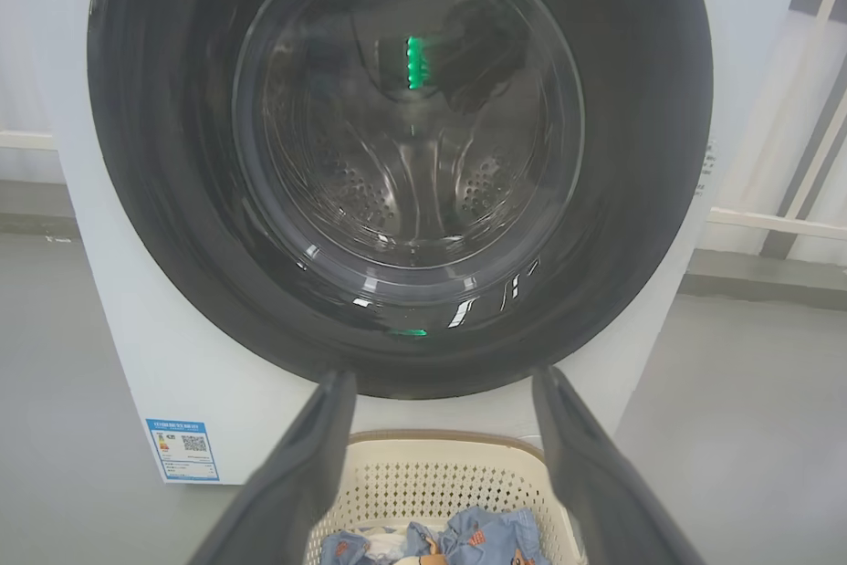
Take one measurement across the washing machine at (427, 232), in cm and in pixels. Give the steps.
Real size ≈ 59.1 cm
Edges: (80, 232), (699, 232)
Size in the image = 699 − 80 = 619 px
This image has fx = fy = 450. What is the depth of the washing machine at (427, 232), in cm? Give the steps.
Distance from the camera = focal length × real size ÷ size in the image = 450 × 59.1 ÷ 619 = 43.0 cm
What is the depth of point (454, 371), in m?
0.463
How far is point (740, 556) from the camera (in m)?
0.626
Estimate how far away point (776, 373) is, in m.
1.054
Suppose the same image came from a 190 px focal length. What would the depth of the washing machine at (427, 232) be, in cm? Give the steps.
Distance from the camera = focal length × real size ÷ size in the image = 190 × 59.1 ÷ 619 = 18.1 cm
